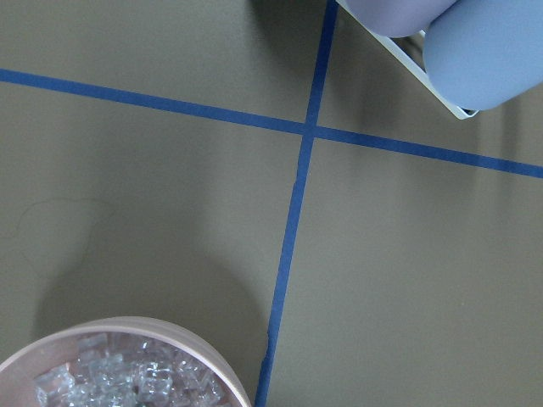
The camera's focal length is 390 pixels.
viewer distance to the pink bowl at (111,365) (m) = 0.307
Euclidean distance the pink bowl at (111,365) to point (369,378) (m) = 0.221
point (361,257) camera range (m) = 0.347
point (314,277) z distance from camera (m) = 0.346
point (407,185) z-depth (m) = 0.344
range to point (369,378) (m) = 0.355
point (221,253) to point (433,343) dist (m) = 0.209
